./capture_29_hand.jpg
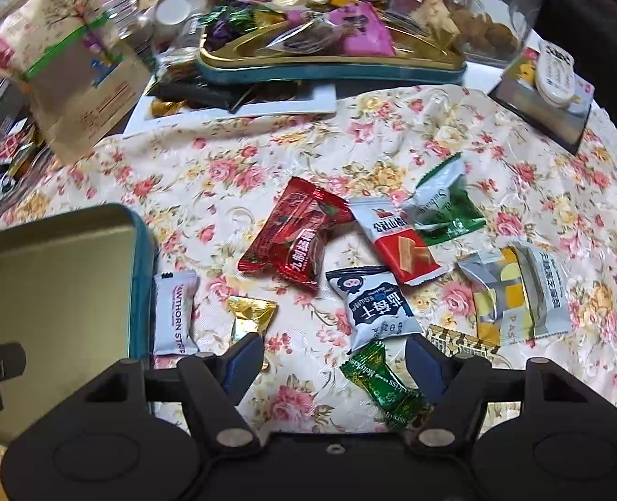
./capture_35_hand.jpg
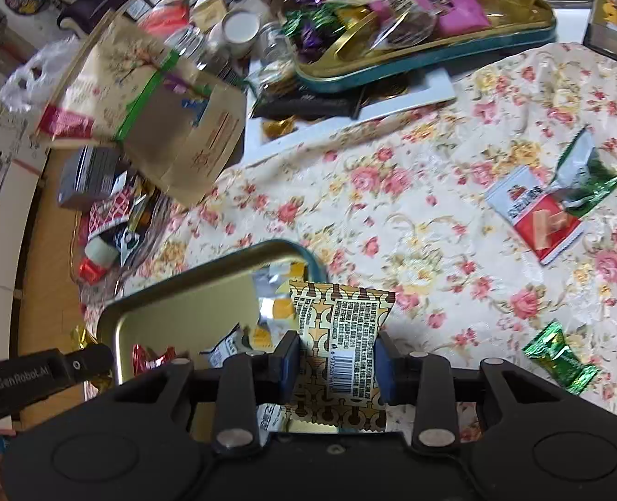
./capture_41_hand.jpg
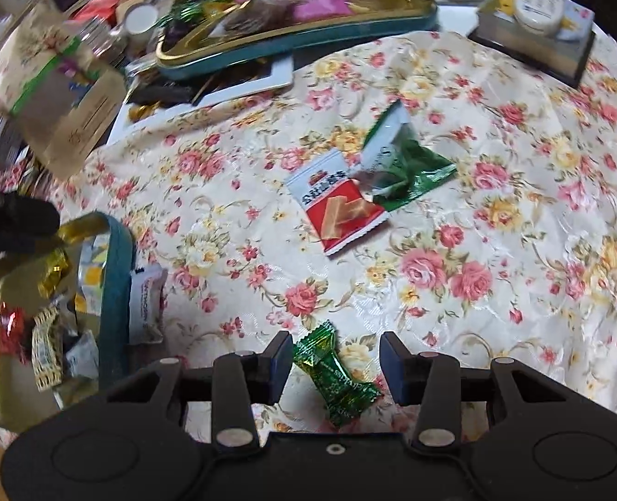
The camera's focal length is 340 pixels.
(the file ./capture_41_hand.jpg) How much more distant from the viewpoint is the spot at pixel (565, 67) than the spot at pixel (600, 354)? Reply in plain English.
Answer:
7.4 centimetres, approximately.
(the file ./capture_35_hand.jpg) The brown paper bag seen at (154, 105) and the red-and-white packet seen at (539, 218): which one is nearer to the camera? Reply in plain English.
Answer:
The red-and-white packet is closer to the camera.
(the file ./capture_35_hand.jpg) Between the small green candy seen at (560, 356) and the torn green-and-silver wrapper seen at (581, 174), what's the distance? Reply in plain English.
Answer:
Estimated: 13.3 centimetres.
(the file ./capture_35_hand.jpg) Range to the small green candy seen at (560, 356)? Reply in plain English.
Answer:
I'd say 18.0 centimetres.
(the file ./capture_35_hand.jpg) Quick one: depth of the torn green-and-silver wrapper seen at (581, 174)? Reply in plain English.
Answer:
Depth: 18.9 centimetres.
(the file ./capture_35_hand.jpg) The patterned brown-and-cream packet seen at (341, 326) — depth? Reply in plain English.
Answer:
13.7 centimetres or so.
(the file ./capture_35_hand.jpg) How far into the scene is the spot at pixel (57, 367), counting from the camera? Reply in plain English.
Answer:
It's 13.1 centimetres away.
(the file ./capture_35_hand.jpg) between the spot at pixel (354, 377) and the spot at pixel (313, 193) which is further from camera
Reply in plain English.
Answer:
I'd go with the spot at pixel (313, 193).
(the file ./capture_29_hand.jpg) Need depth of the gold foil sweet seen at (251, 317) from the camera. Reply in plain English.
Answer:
22.9 centimetres from the camera.
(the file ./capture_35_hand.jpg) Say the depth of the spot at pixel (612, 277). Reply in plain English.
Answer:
18.6 centimetres or so.
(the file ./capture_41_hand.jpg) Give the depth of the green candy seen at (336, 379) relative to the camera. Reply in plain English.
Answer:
Approximately 18.3 centimetres.
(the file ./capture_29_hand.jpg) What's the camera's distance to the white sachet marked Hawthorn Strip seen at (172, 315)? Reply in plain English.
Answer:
Roughly 23.1 centimetres.
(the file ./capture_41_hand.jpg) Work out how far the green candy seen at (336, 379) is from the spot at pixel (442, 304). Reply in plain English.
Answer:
roughly 7.9 centimetres
